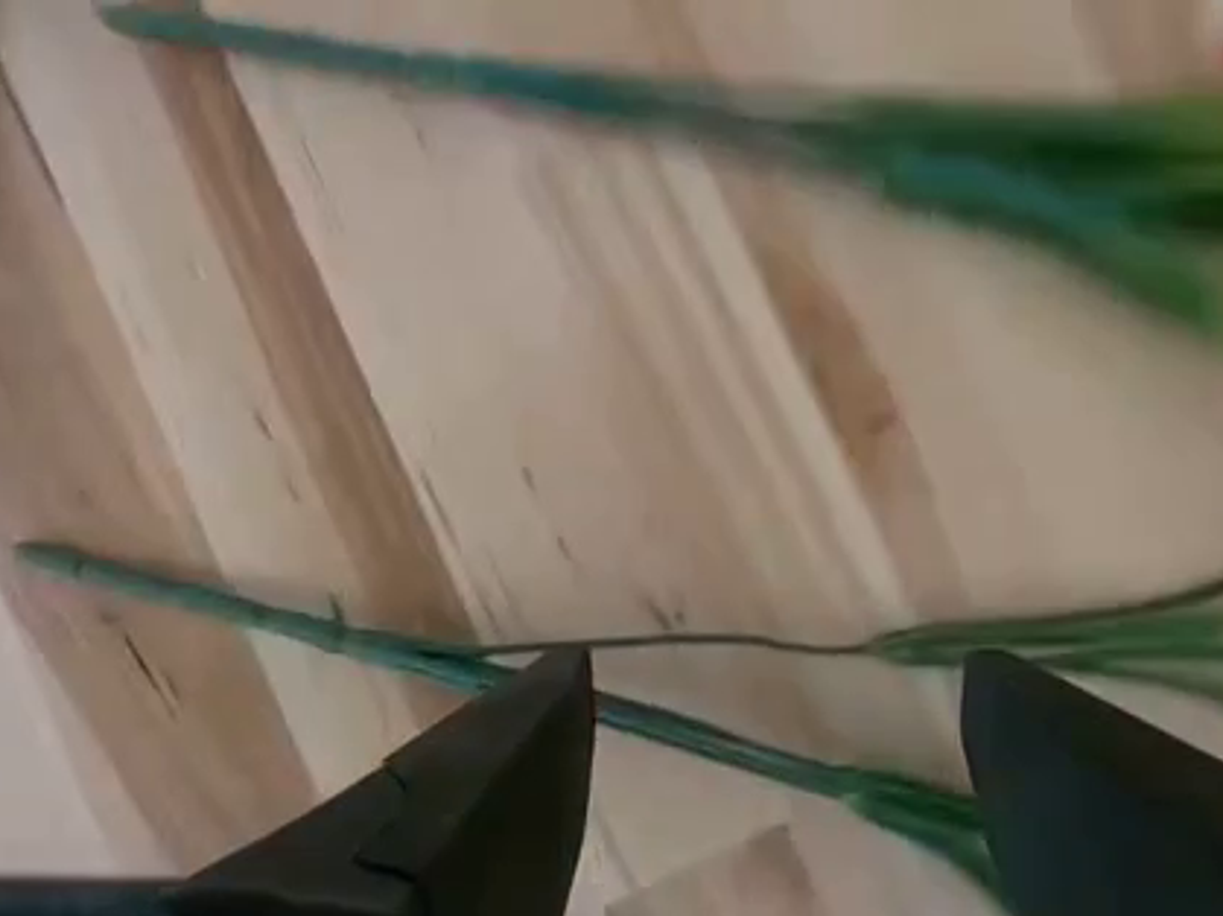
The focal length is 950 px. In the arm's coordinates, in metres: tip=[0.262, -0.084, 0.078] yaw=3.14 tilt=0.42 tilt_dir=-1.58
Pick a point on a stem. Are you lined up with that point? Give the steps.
Stem: at (739, 748)
Spot straight below the gripper: (754, 655)
Error right in the picture ~ -0.003 m
Error up in the picture ~ -0.019 m
Picture right, in the arm's axes = (cos(yaw), sin(yaw)) = (cos(3.14), sin(3.14)) = (-1.000, 0.002)
Picture up, in the arm's axes = (-sin(yaw), cos(yaw)) = (-0.002, -1.000)
Move = error right * picture right + error up * picture up = -0.003 * (-1.000, 0.002) + (-0.019) * (-0.002, -1.000) = (0.003, 0.019) m
Goal = tip + move = (0.262, -0.084) + (0.003, 0.019) = (0.265, -0.065) m
Distance to move = sqrt(0.003**2 + 0.019**2) = 0.019 m
Lined up (within 0.02 m)? 0.019 < 0.02, so yes
